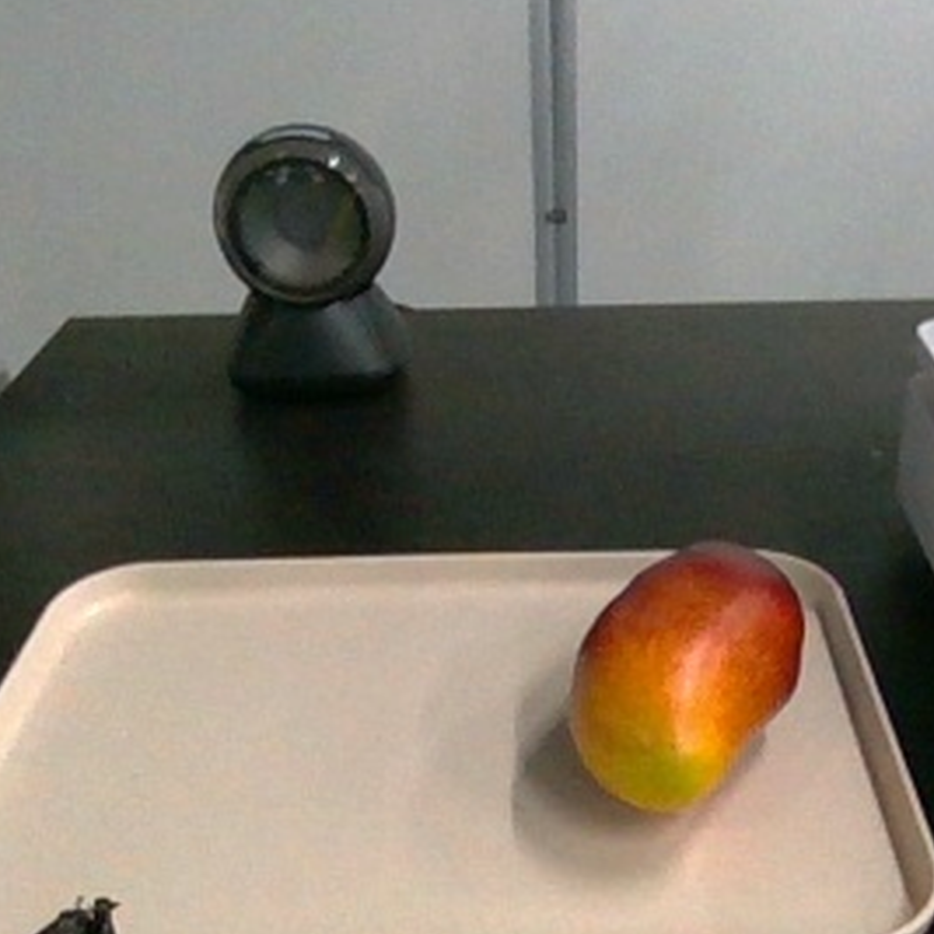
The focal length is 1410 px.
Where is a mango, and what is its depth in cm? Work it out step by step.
Pixel: (690, 659)
Opposite edges: (605, 606), (758, 733)
Size in the image = √((758 - 605)² + (733 - 606)²) = 199 px
Real size ≈ 6.2 cm
Distance = focal length · real size / size in the image = 1410 · 6.2 / 199 = 43.9 cm
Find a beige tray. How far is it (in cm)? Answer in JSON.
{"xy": [309, 767], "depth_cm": 46.8}
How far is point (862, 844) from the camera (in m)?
0.425
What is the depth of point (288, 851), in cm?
43.1
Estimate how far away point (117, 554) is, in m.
0.610
